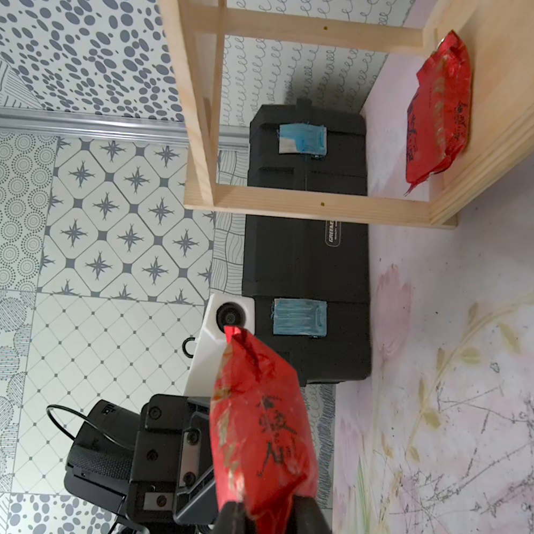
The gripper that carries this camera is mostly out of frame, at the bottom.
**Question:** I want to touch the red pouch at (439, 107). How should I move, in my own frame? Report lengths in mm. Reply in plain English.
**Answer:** Estimate: 122 millimetres right, 96 millimetres up and 229 millimetres forward.

